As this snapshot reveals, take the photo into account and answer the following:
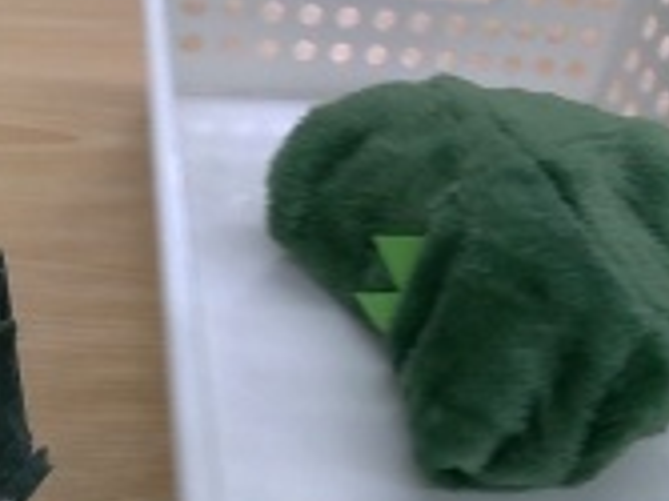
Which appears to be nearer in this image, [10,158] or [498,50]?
[10,158]

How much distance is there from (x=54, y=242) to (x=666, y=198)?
183 millimetres

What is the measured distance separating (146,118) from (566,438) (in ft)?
0.643

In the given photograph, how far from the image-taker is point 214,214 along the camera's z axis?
29.3 centimetres

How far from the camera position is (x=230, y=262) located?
27.8cm

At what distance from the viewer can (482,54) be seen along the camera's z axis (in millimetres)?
359

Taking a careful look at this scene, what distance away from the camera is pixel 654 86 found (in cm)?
34.5

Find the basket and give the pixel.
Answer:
(202, 394)

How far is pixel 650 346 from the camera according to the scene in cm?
20.5

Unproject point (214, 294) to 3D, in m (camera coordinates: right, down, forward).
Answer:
(-0.037, 0.014, 0.267)

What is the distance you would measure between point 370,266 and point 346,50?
122mm

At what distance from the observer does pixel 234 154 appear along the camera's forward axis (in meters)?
0.318

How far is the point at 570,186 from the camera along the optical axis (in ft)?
0.748

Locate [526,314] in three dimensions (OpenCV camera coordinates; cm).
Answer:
(4.7, 1.6, 21.2)

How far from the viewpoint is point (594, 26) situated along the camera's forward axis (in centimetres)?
36.0

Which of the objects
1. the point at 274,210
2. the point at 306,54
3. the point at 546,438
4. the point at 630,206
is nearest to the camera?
the point at 546,438

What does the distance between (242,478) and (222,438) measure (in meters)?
0.013

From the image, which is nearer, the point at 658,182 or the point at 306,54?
the point at 658,182
